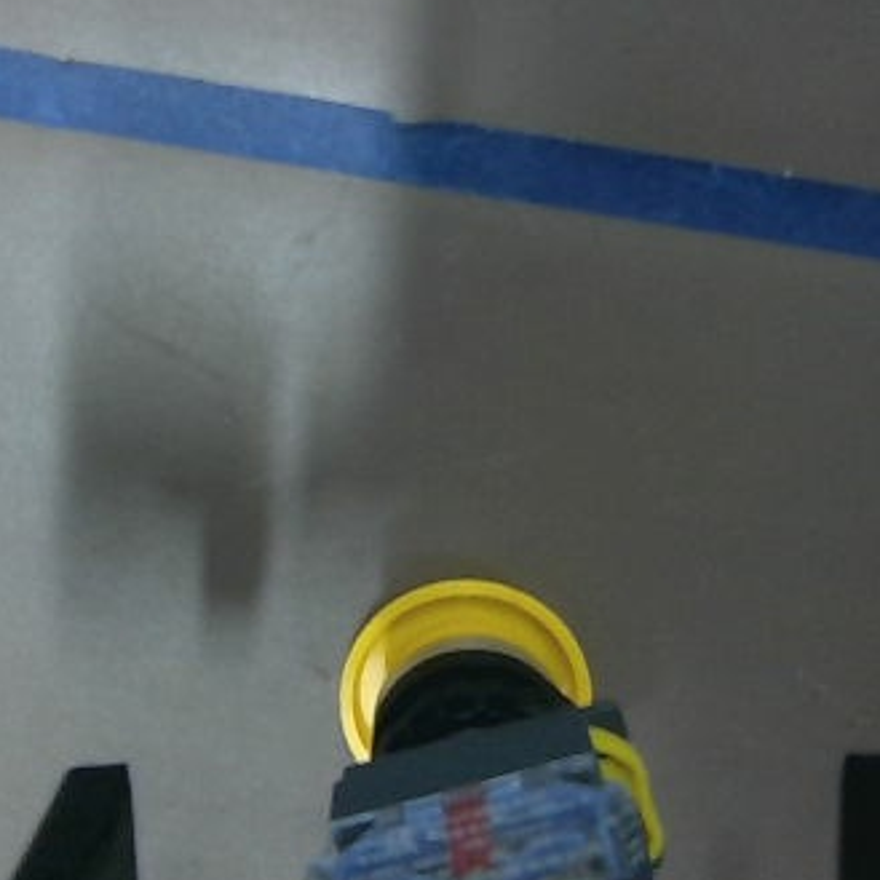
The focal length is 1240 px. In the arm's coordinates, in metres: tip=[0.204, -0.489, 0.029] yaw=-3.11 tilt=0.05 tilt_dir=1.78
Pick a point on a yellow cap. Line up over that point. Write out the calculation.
Yellow cap: pixel (431, 621)
Where the gripper would land: (478, 792)
Gap right in the picture ≈ -0.004 m
Gap up in the picture ≈ 0.010 m
Picture right, in the arm's axes = (cos(yaw), sin(yaw)) = (cos(-3.11), sin(-3.11)) = (-1.000, -0.032)
Picture up, in the arm's axes = (-sin(yaw), cos(yaw)) = (0.032, -1.000)
Move = gap right × picture right + gap up × picture up = -0.004 × (-1.000, -0.032) + 0.010 × (0.032, -1.000) = (0.004, -0.010) m
Goal = tip + move = (0.204, -0.489) + (0.004, -0.010) = (0.208, -0.499) m
Distance to move = √(0.004² + (-0.010)²) = 0.011 m
Lined up already (within 0.02 m)? 0.011 < 0.02, so yes
